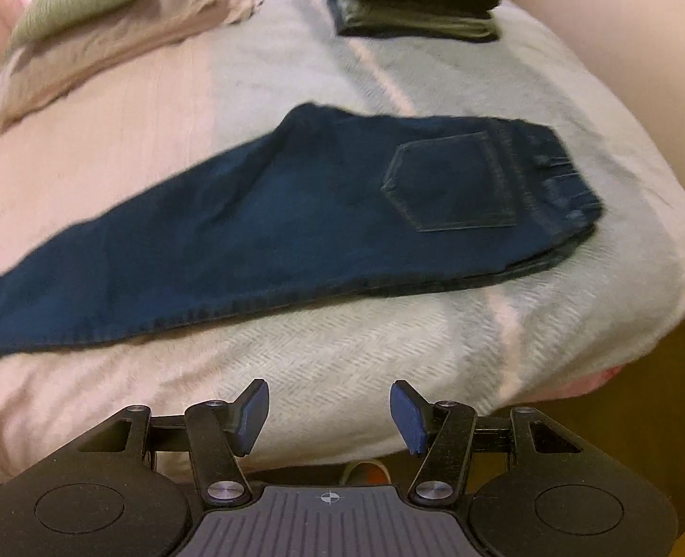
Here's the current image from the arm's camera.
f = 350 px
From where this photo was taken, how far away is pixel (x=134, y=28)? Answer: 56.9 cm
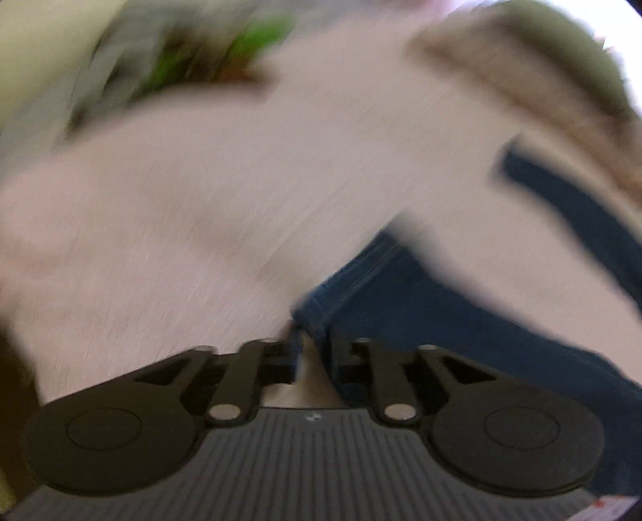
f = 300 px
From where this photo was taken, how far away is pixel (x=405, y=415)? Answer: 6.1 cm
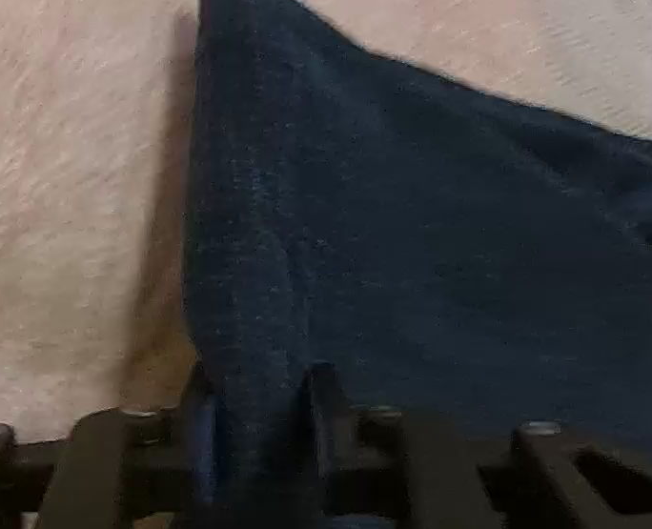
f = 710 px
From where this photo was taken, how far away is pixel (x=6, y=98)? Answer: 17.6 cm
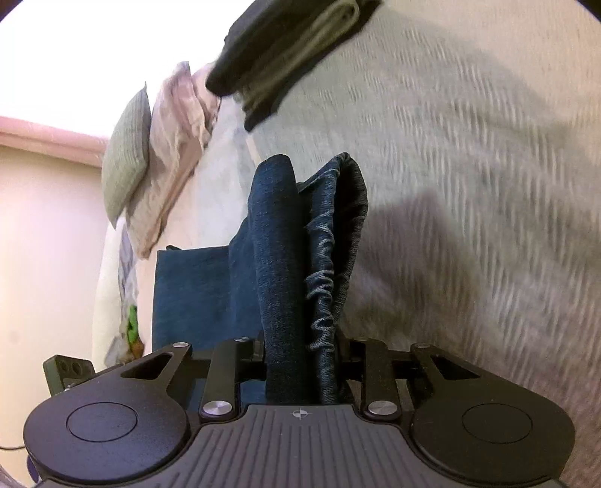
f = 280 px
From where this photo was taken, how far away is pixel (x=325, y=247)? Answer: 10.9 cm
